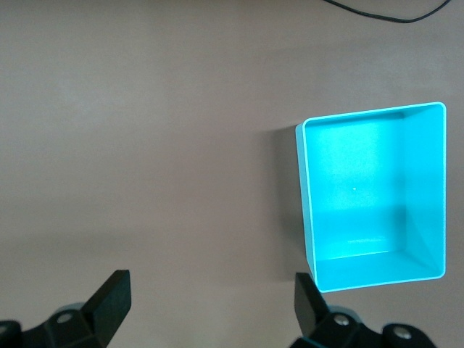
<question>Estimate how much forward motion is left before the fingertips draw even with the bin at pixel column 304, row 196. Roughly is fine. Don't use digits.</question>
<answer>thirty-eight centimetres</answer>
<question>Say whether the bin at pixel column 304, row 196 is left of the gripper.</question>
<answer>no</answer>
